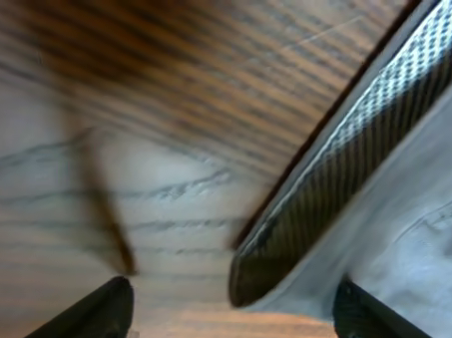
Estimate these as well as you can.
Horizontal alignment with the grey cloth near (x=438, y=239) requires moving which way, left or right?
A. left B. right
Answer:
B
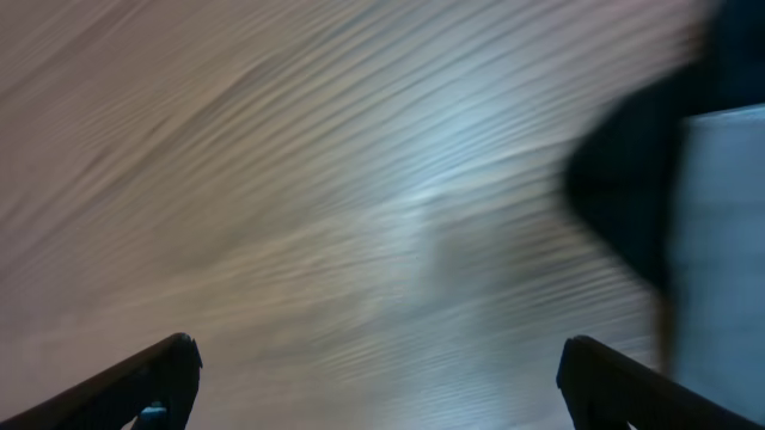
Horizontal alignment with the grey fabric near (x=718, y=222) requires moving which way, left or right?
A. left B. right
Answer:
B
